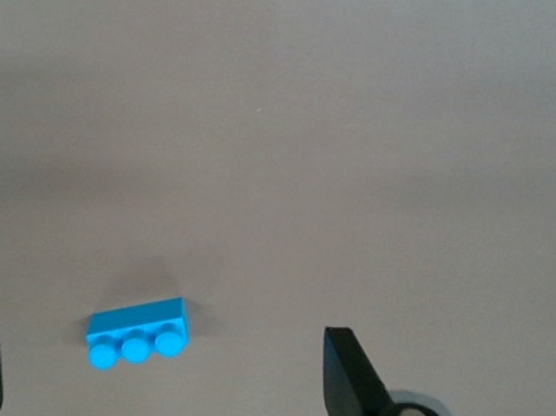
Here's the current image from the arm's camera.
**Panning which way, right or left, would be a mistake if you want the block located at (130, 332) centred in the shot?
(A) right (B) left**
(A) right

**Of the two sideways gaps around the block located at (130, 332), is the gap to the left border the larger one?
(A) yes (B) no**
(B) no

